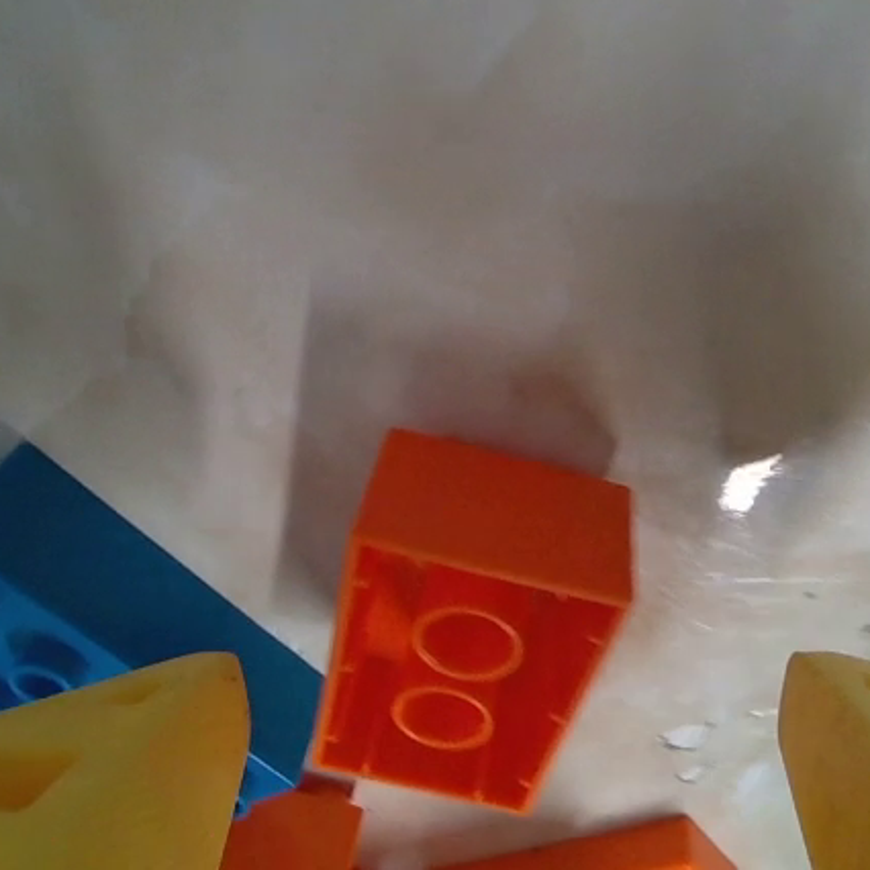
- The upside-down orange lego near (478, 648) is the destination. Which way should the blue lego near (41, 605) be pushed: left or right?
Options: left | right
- right
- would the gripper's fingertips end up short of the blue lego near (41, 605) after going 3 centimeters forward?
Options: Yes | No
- No
